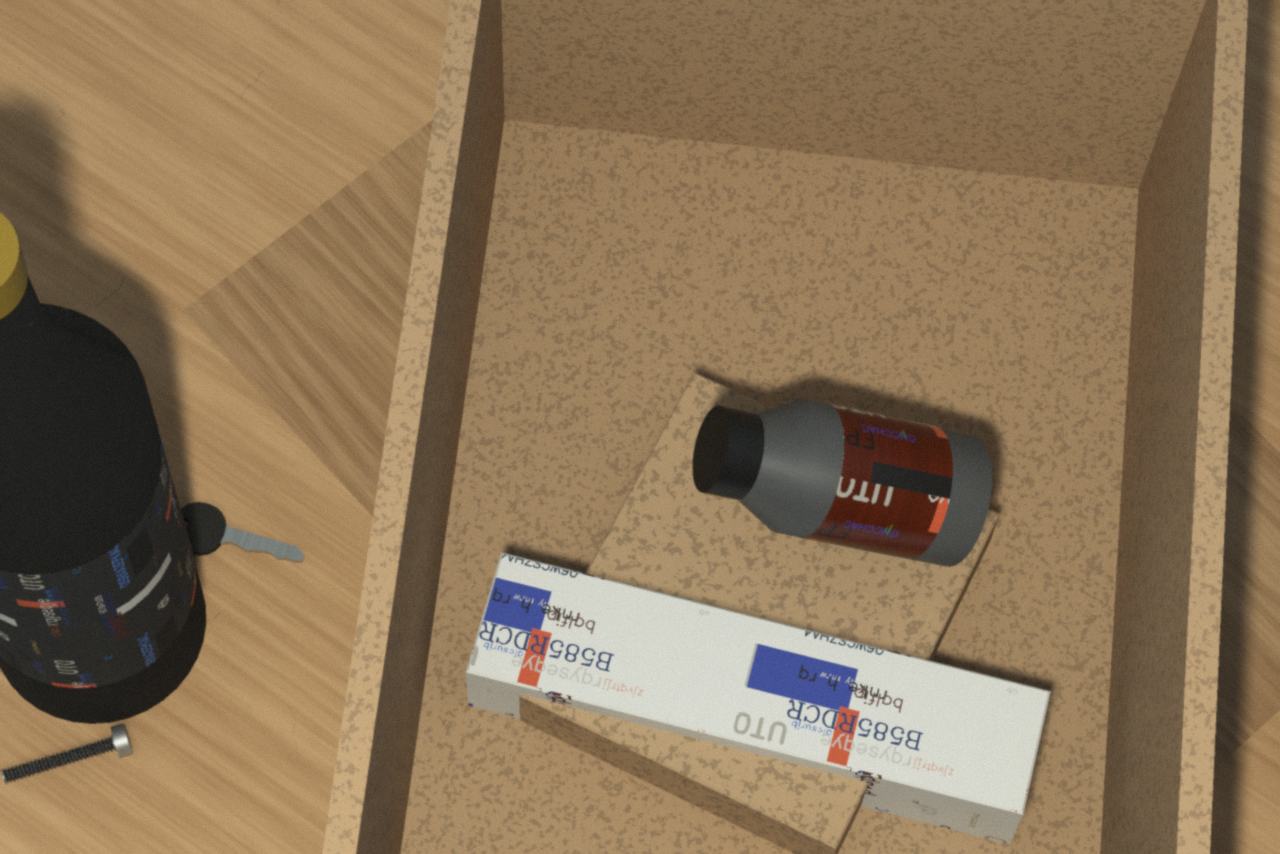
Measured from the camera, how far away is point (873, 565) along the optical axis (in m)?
1.175

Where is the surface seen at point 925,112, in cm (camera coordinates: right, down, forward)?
(10.4, -11.5, 123.1)

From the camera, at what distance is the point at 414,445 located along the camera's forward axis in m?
1.039

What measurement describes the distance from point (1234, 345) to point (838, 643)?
20.7 centimetres

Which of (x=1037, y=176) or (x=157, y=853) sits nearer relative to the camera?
(x=157, y=853)

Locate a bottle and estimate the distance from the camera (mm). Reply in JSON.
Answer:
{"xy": [849, 477], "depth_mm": 1122}

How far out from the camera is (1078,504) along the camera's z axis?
1.218 metres

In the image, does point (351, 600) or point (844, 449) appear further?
point (351, 600)

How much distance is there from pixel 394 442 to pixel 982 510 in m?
0.218

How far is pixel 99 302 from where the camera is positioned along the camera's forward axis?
1242 mm

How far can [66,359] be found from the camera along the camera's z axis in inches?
38.66

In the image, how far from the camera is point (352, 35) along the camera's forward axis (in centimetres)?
128.9

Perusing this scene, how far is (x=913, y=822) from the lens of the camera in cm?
117.0

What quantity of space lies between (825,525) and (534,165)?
0.215m

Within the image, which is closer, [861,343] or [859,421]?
[859,421]

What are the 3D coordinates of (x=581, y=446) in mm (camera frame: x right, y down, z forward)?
(-21, 7, 1221)

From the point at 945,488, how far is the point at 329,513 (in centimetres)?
22.9

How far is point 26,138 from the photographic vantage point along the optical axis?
4.160ft

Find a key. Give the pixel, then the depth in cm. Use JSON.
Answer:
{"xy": [218, 533], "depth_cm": 120.4}
